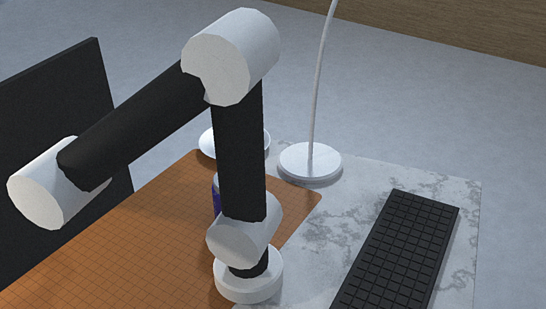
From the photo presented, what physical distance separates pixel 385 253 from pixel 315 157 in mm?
301

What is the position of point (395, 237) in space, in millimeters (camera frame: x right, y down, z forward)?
(217, 148, 820)

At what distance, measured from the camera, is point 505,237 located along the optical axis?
2.115m

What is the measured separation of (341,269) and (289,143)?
0.394m

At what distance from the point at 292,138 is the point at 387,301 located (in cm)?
214.9

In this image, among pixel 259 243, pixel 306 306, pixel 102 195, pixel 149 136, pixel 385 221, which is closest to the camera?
pixel 149 136

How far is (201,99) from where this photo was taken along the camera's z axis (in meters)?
0.539

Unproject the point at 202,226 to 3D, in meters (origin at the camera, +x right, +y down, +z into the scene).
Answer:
(-0.133, 0.135, 0.872)

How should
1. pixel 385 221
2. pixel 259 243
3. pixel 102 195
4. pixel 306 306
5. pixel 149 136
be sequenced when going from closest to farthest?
1. pixel 149 136
2. pixel 259 243
3. pixel 306 306
4. pixel 385 221
5. pixel 102 195

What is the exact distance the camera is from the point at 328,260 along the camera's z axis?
79.8 cm

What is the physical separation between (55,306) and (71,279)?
0.054m

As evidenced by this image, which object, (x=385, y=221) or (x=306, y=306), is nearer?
(x=306, y=306)

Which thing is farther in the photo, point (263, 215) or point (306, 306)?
point (306, 306)

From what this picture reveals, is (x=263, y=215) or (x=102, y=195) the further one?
(x=102, y=195)

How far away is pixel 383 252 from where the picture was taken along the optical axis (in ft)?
2.589

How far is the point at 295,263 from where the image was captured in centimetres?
79.3

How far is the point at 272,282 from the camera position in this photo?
719 millimetres

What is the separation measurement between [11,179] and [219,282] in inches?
13.00

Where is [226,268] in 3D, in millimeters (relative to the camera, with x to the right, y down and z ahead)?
(-75, 183, 740)

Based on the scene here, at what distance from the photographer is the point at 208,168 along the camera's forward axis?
3.349ft

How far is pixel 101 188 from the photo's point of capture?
0.630m

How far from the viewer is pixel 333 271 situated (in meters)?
0.777

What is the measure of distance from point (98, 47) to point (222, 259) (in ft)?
2.479
